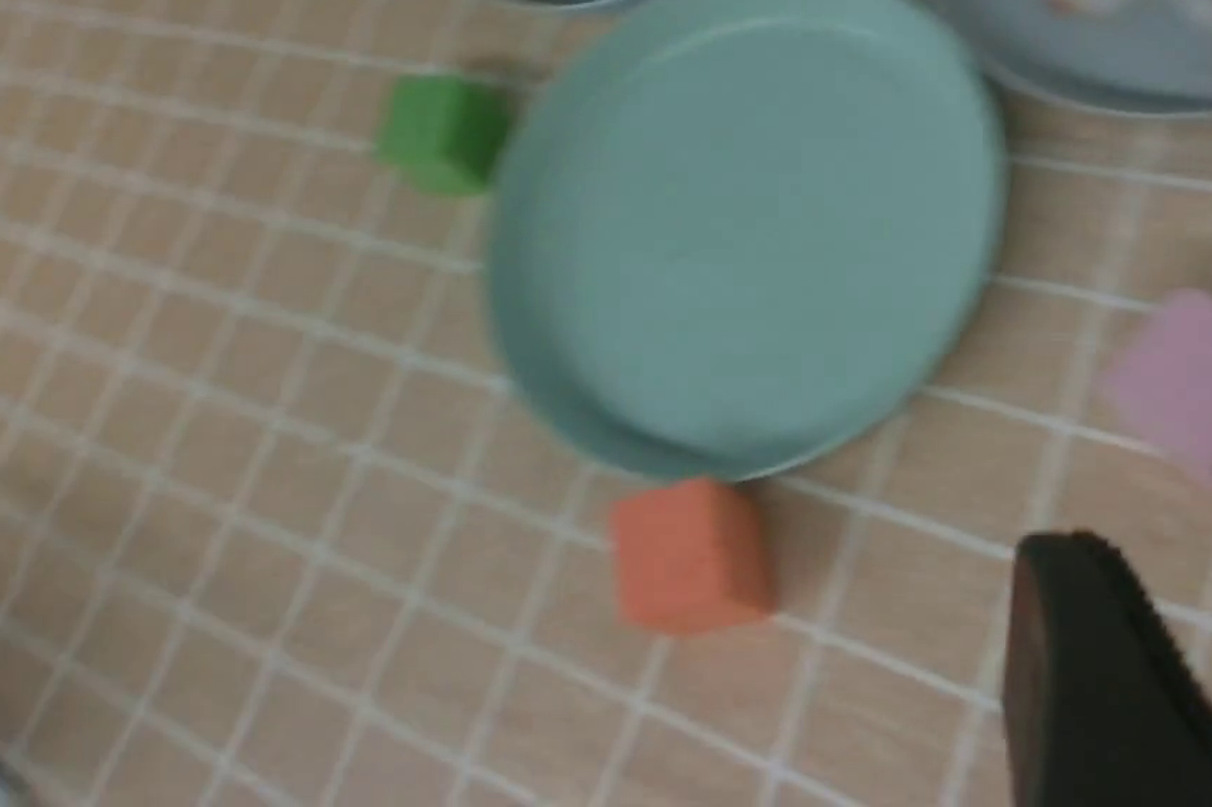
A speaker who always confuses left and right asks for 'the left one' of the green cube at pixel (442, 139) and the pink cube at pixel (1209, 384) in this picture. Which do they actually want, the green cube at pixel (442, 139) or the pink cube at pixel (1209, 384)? the pink cube
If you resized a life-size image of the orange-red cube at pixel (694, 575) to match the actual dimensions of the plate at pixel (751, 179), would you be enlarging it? yes
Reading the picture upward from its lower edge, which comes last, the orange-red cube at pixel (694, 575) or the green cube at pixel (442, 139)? the green cube
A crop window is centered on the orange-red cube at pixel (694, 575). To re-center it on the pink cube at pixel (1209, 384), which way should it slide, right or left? right
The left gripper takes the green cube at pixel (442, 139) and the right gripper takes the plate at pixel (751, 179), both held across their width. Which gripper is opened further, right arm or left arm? right arm
